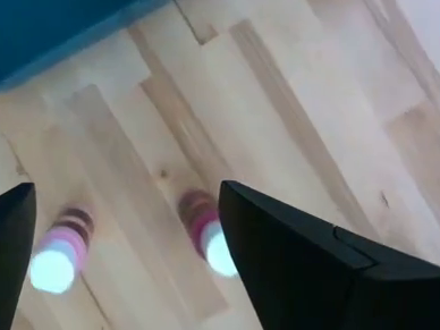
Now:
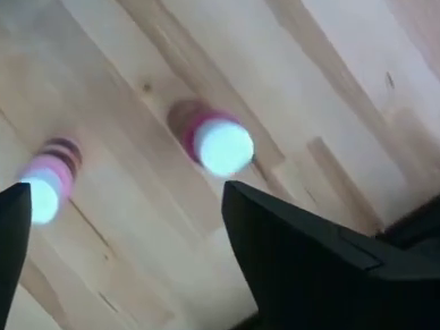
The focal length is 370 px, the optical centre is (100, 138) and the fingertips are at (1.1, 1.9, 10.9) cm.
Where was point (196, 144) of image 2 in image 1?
[203, 239]
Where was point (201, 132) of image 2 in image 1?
[209, 229]
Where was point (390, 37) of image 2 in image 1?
[387, 162]
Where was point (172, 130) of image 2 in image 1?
[182, 218]
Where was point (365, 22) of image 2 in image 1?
[365, 145]
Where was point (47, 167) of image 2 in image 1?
[64, 238]
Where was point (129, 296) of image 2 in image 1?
out of view
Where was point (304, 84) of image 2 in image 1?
[306, 191]
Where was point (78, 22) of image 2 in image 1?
[110, 107]
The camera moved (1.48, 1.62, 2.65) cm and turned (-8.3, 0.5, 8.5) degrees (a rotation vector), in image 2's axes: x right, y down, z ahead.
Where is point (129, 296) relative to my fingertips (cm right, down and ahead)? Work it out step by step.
Same point in image 1: out of view, so can't triangulate
Depth by eye: about 31.3 cm
Right of the camera = (x - centre x) * depth / focal length = (129 - 100) * 31.3 / 370 = 2.5 cm
Down from the camera = (y - centre y) * depth / focal length = (296 - 138) * 31.3 / 370 = 13.4 cm
From the fingertips = (right, down, depth) - fingertips = (2.5, 13.4, 31.3) - (1.1, 1.9, 10.9) = (1.4, 11.5, 20.4) cm
Would closing now pinch that exact spot? no
